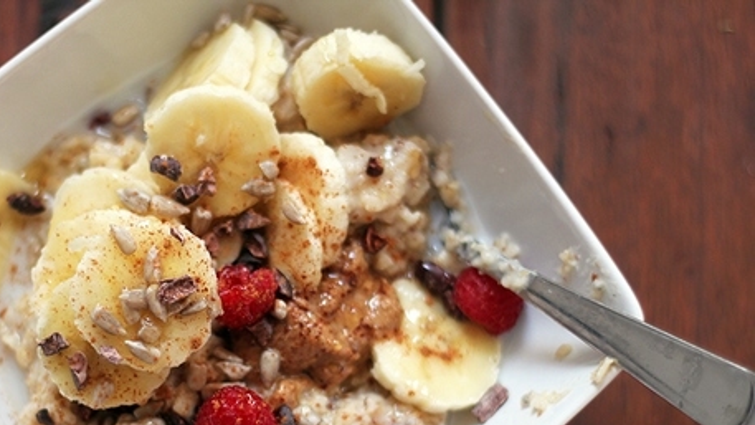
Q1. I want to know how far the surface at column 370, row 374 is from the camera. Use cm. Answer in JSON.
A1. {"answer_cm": 32.2}

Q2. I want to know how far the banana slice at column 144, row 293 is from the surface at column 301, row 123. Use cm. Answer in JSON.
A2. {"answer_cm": 6.6}

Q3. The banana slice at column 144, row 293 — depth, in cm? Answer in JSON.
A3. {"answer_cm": 28.7}

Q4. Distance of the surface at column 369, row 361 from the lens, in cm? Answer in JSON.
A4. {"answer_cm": 32.2}

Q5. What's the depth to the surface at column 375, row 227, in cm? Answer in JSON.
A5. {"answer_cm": 32.3}

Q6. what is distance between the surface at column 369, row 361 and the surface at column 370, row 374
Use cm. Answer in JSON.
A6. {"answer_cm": 0.3}

